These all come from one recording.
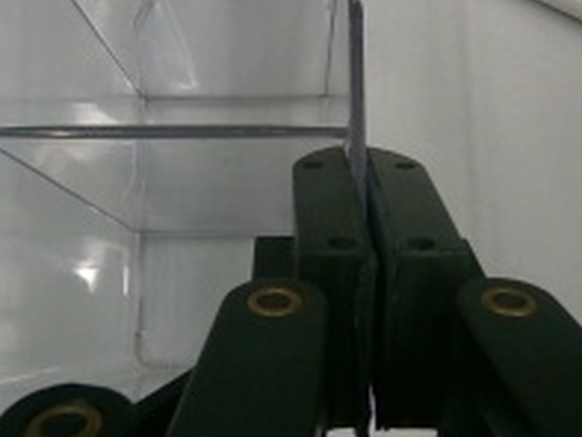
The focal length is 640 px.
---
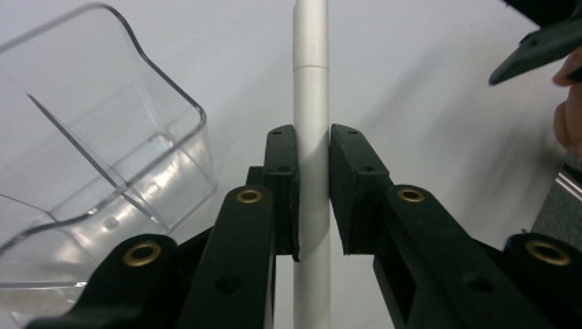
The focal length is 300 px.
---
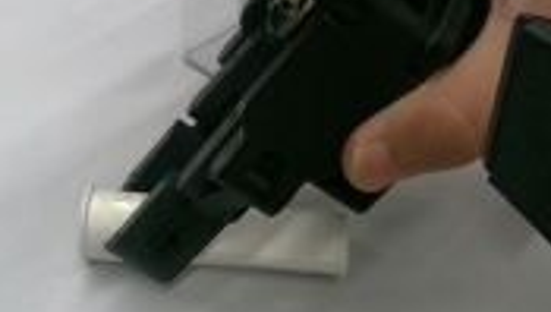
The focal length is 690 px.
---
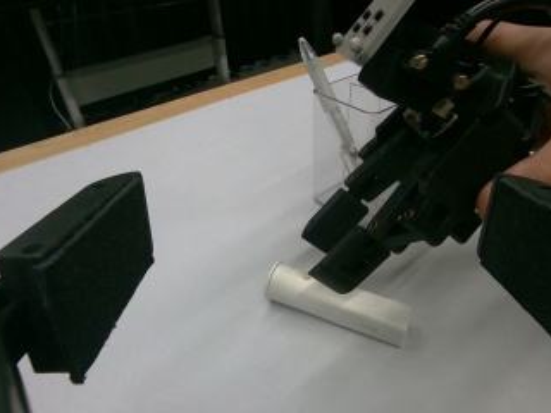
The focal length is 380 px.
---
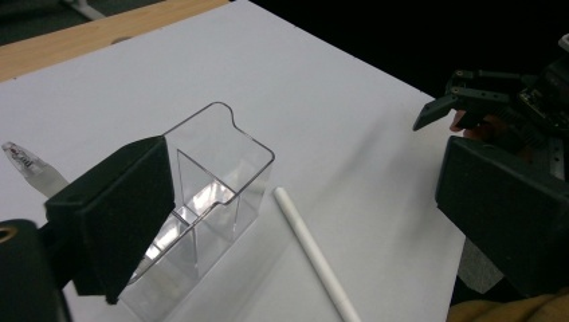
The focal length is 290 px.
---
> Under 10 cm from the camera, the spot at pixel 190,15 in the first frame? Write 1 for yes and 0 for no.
0
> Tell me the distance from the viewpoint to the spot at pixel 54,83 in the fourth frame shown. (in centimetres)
159.9 cm.
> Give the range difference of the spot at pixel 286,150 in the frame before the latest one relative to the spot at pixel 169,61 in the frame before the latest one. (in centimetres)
-143.3 cm.
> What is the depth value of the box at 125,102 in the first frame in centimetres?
20.6 cm.
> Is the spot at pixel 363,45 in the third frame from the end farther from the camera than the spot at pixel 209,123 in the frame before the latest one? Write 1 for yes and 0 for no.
0
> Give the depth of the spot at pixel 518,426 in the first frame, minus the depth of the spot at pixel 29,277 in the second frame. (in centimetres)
-3.6 cm.
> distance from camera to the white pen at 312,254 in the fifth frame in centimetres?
25.9 cm.
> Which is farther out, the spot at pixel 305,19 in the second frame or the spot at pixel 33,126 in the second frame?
The spot at pixel 33,126 in the second frame.
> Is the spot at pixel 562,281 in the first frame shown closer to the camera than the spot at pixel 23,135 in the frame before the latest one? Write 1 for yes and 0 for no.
1
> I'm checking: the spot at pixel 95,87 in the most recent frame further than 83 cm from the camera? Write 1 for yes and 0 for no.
0
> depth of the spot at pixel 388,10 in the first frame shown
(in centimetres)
20.6 cm.
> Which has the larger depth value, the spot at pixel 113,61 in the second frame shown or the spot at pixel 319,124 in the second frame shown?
The spot at pixel 113,61 in the second frame shown.
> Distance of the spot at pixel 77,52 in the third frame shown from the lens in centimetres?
33.4 cm.
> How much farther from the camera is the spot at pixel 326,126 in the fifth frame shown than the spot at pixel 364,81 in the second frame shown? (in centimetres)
13.2 cm.
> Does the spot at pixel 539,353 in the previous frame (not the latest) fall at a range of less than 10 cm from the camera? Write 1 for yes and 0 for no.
0
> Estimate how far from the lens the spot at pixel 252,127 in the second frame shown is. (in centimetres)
21.9 cm.
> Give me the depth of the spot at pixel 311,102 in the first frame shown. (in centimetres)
20.3 cm.
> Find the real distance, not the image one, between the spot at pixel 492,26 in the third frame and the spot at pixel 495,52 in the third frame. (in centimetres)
0.7 cm.
